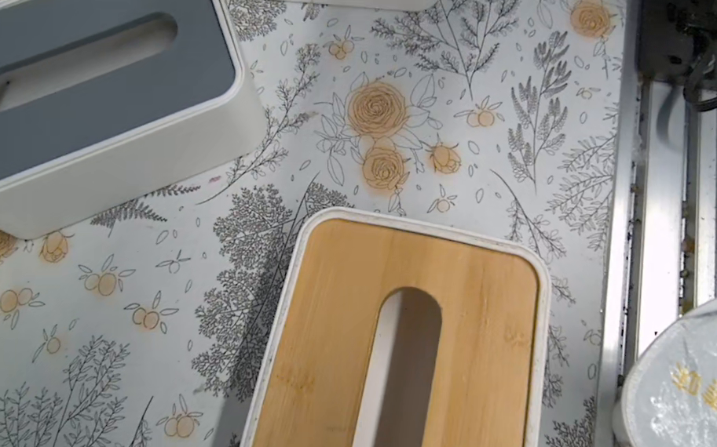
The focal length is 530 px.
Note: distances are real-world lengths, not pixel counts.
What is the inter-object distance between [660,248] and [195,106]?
27.6 cm

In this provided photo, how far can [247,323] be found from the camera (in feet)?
1.02

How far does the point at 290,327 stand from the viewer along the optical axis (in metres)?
0.25

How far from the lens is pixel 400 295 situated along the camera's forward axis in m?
0.26

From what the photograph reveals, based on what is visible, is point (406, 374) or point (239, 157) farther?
point (239, 157)

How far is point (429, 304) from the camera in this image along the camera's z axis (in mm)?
253

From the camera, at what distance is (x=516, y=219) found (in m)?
0.32

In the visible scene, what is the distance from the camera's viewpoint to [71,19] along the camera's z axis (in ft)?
1.05

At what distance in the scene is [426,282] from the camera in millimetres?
253

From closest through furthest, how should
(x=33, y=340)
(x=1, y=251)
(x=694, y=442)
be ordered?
(x=694, y=442), (x=33, y=340), (x=1, y=251)

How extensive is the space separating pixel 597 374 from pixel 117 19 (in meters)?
0.34

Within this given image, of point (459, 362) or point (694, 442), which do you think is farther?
point (459, 362)

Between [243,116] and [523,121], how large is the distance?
176mm

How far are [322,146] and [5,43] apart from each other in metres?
0.20

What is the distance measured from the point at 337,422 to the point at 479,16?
0.885 ft

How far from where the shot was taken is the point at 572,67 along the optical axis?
347 millimetres

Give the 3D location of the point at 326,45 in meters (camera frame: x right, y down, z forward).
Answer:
(-0.022, -0.118, 0.368)

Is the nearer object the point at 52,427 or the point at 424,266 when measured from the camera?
the point at 424,266

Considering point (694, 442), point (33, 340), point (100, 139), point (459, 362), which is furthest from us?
point (33, 340)

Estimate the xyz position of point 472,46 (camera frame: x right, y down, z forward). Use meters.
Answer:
(0.079, -0.114, 0.358)

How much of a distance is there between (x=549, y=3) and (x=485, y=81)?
76 mm

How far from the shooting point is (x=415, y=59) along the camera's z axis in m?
0.36

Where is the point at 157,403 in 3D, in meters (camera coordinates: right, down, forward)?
(-0.112, 0.094, 0.301)
